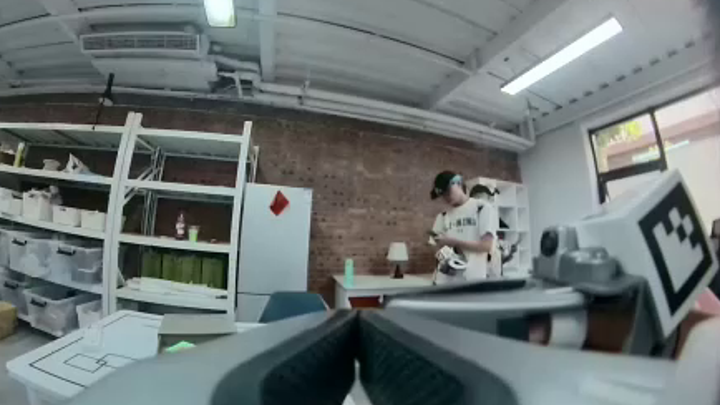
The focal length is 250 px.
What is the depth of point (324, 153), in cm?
274.4
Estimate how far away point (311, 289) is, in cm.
246.4
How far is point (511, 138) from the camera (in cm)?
303.7
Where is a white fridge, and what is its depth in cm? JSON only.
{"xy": [274, 241], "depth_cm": 184.9}
